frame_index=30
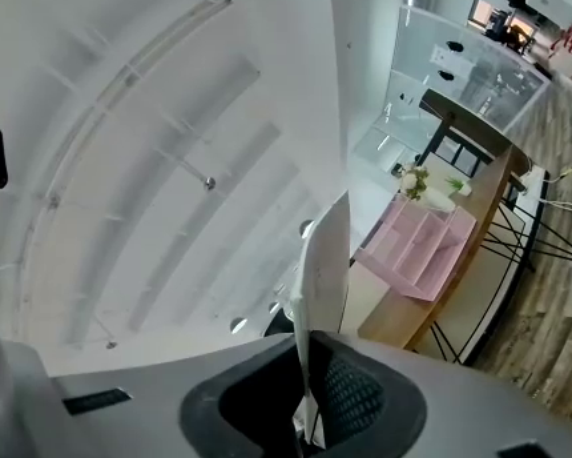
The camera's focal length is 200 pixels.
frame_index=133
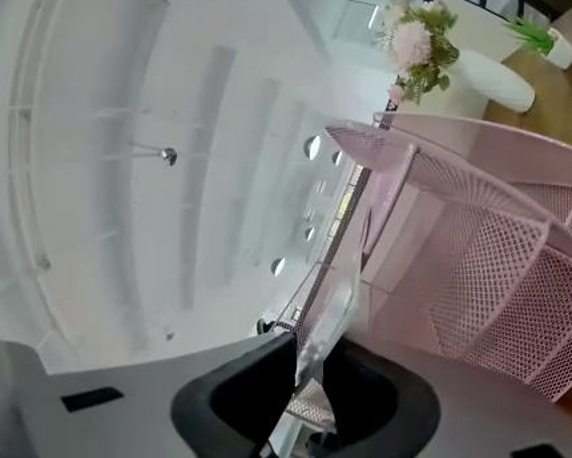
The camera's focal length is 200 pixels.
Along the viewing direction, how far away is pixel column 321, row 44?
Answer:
198 cm
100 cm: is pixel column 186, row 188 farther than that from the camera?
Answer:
yes
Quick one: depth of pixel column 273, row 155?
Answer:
446 cm
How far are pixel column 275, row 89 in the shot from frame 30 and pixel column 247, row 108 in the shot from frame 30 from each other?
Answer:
56 cm
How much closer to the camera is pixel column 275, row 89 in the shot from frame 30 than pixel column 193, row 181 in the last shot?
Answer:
55 cm
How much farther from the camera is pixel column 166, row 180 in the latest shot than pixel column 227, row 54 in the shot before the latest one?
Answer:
65 cm
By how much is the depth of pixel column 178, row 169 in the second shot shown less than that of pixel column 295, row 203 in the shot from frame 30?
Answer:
270 cm
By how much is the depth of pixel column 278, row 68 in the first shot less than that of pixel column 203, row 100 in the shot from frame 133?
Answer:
43 cm
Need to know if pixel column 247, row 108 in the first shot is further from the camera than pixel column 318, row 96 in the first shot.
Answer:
yes
